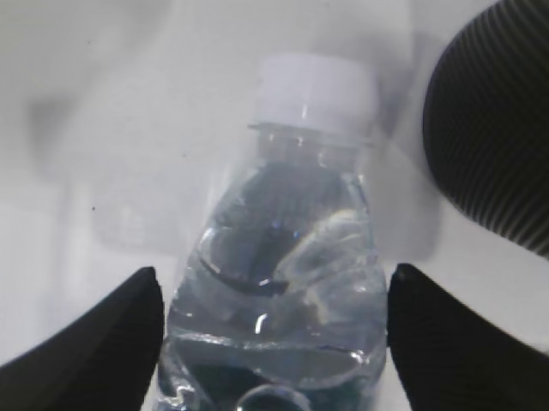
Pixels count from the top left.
<question>Along the gripper's own up/down axis, how far is the white cap from the gripper's pointing line? Use centimeters.</question>
<answer>Up: 4.5 centimeters</answer>
<question>How far forward is the white cap, measured from the fingertips along where the gripper points? Use centimeters.</question>
<answer>4.0 centimeters</answer>
<question>Does the white cap lie left or right of the jaws?</question>
<answer>Right</answer>
